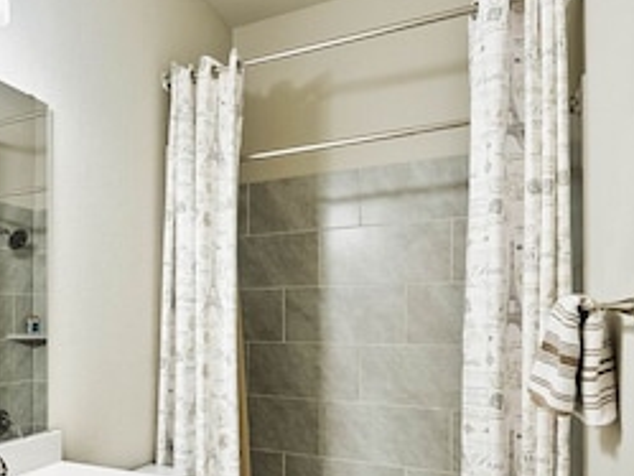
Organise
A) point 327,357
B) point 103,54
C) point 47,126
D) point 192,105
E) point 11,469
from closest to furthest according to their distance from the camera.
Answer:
point 11,469 → point 47,126 → point 103,54 → point 192,105 → point 327,357

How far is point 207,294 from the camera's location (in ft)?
7.54

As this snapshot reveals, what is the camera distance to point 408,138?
2861 mm

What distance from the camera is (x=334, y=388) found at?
281cm

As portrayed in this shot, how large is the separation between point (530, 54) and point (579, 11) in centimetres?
22

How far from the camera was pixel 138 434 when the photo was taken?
2.05m

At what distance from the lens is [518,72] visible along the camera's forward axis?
2292mm

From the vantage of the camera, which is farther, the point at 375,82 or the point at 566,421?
the point at 375,82

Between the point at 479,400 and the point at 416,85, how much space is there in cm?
140

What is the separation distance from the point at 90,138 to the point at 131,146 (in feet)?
0.84

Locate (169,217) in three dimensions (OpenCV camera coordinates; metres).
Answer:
(-0.59, -0.07, 2.27)

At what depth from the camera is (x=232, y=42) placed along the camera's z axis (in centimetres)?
314

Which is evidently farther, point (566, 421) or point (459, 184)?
point (459, 184)

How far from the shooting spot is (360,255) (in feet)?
9.34

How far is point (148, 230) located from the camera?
7.35 feet

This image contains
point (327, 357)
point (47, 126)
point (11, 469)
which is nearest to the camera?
point (11, 469)

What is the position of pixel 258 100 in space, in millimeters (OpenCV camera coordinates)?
(-335, -643, 3048)

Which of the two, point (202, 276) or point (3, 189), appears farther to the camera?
point (202, 276)

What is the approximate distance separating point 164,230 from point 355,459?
135 centimetres

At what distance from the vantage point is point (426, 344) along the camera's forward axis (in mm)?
2732

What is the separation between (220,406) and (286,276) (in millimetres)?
851

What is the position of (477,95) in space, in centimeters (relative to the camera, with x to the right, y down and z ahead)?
(46, -44, 228)

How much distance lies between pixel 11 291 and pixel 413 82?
6.48 ft
